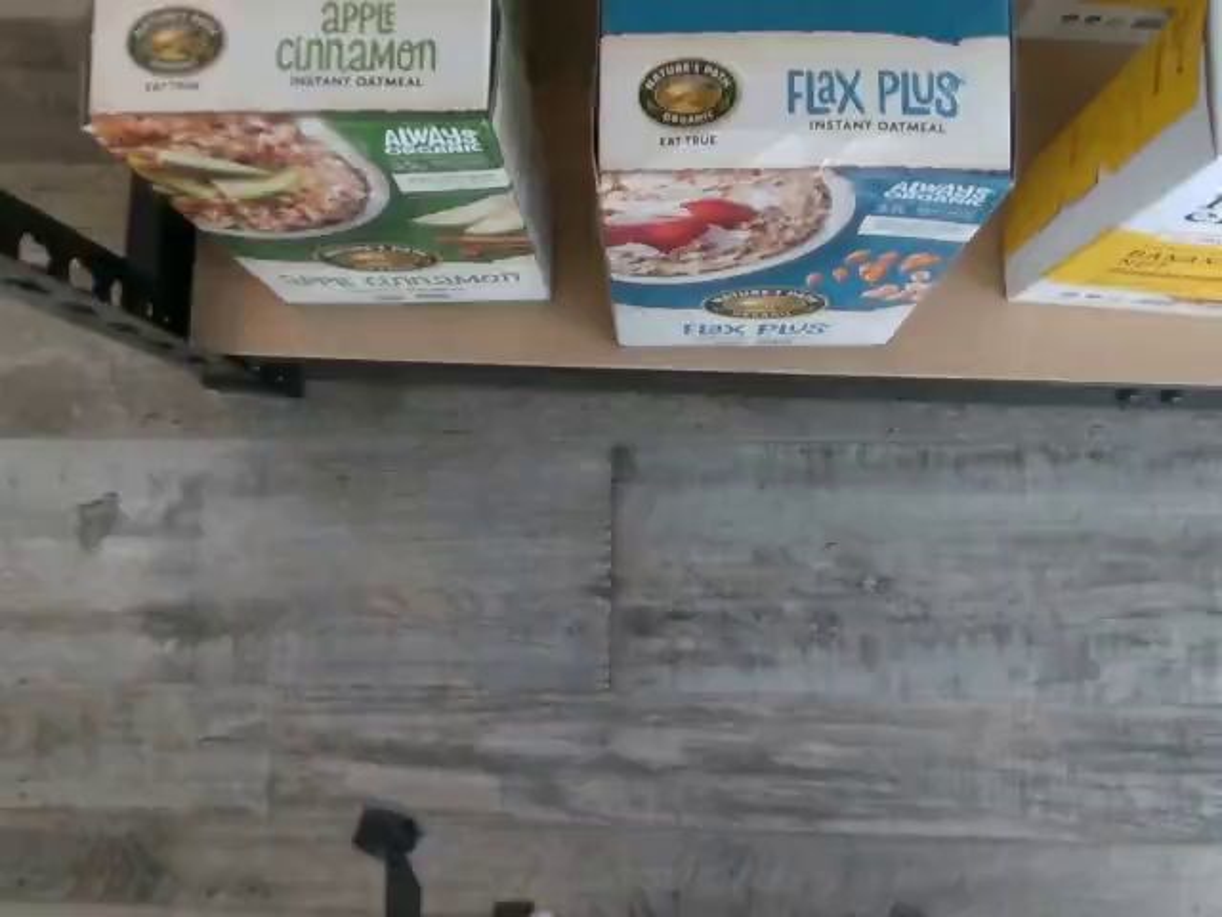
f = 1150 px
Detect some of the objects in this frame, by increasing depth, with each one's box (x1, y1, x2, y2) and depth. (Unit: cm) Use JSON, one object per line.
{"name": "blue oatmeal box", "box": [600, 0, 1012, 346], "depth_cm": 34.1}
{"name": "green oatmeal box", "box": [86, 0, 550, 304], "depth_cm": 36.1}
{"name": "yellow cereal box", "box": [1006, 0, 1222, 315], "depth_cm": 40.9}

